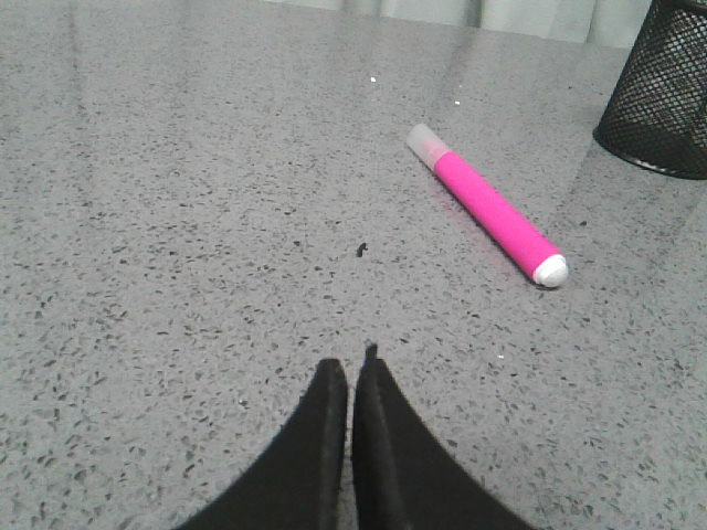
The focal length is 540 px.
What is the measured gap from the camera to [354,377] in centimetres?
10.2

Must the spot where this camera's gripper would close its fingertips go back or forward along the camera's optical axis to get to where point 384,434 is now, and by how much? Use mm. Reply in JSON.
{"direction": "back", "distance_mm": 34}

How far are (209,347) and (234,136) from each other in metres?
0.157

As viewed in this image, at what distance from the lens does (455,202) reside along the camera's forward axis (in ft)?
0.919

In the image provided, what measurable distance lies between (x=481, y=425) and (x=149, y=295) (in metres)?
0.119

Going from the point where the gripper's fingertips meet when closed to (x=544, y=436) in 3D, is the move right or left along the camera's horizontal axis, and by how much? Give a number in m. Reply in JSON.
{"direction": "right", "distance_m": 0.059}

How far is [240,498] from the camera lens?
0.066 metres

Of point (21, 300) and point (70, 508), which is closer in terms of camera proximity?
point (70, 508)

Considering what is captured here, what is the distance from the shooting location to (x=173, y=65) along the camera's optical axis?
0.371 meters

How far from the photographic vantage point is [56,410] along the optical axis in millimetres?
151

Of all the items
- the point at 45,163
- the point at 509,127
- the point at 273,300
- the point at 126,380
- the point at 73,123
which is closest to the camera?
the point at 126,380

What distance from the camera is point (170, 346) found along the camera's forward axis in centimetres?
17.4

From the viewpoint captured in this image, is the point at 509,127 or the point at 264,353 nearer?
the point at 264,353

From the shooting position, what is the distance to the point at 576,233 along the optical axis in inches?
10.74

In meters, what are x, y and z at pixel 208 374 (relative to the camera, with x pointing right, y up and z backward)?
(-0.045, -0.040, -0.168)

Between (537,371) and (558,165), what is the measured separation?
0.183 metres

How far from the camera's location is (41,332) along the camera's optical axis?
0.562 ft

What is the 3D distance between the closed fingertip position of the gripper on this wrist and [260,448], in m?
0.049

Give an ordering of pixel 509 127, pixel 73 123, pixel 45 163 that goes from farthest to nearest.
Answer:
pixel 509 127 → pixel 73 123 → pixel 45 163

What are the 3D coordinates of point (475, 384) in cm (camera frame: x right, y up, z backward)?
(4.0, -4.7, -18.1)

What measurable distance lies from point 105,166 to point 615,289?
23.7cm

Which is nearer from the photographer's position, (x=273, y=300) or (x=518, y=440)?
(x=518, y=440)

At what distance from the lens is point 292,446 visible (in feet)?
0.258

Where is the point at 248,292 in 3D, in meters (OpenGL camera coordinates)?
(-0.039, -0.018, -0.200)

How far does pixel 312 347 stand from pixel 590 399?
0.312ft

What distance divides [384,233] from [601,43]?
0.574 m

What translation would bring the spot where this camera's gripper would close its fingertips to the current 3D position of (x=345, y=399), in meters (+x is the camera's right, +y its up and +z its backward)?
(-0.001, 0.006, 0.022)
